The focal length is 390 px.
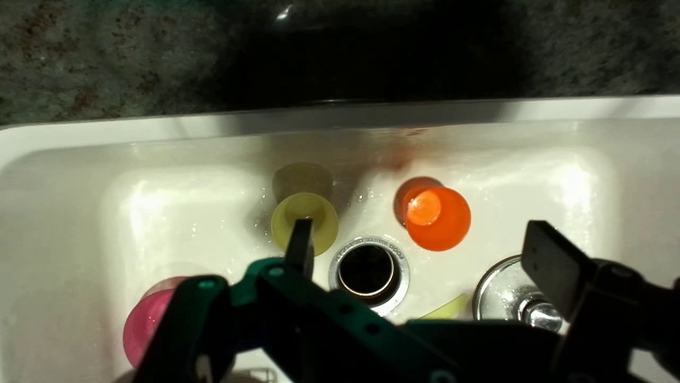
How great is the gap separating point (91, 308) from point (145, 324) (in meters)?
0.07

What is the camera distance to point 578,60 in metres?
0.31

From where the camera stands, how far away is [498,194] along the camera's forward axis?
1.747ft

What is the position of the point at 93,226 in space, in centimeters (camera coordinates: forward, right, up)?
(48.2, -30.8, -4.1)

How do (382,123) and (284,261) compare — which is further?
(382,123)

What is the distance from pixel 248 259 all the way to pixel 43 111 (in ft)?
0.97

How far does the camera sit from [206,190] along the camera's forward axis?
20.34 inches

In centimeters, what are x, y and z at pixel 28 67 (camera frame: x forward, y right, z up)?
(28.6, -23.0, 9.2)

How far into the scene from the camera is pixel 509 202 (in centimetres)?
53.4

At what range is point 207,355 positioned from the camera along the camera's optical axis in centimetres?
8.7

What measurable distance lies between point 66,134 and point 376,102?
245 millimetres

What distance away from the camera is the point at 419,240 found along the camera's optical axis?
474 millimetres

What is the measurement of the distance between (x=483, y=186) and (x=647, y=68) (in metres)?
0.24

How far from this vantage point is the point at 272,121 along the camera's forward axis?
12.17 inches

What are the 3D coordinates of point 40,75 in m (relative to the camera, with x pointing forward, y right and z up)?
(0.286, -0.222, 0.086)

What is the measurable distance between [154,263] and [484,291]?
17.72 inches

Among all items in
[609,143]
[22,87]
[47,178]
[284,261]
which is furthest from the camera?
[609,143]

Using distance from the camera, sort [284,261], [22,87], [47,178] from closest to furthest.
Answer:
[284,261]
[22,87]
[47,178]

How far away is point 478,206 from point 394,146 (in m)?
0.14

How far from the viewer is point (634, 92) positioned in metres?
0.31

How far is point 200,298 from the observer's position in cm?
10.2

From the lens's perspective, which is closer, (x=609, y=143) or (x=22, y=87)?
(x=22, y=87)
